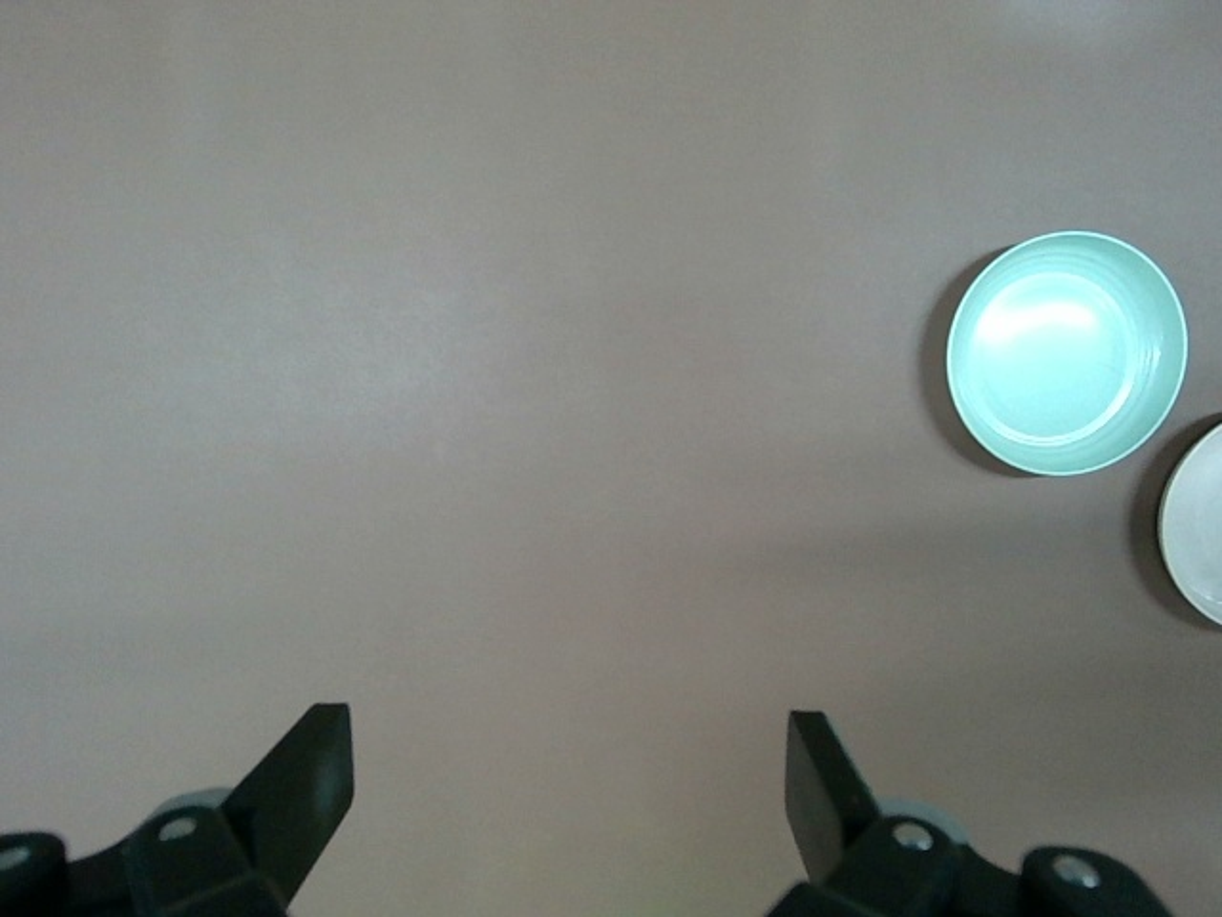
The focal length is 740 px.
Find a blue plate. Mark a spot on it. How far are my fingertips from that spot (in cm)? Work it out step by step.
Where the fingertips would meet: pixel (570, 746), depth ≈ 16.4 cm
Blue plate: pixel (1066, 352), depth ≈ 62.1 cm
Ahead = object depth - fingertip depth = 62.1 - 16.4 = 45.7 cm
Right of the fingertips ≈ 39.1 cm
Down from the fingertips ≈ -15.9 cm
Straight-line distance = √(ahead² + right² + down²) = √(45.7² + 39.1² + (-15.9)²) = 62.2 cm
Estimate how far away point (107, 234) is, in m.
0.615
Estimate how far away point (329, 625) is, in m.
0.652
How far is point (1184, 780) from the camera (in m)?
0.668
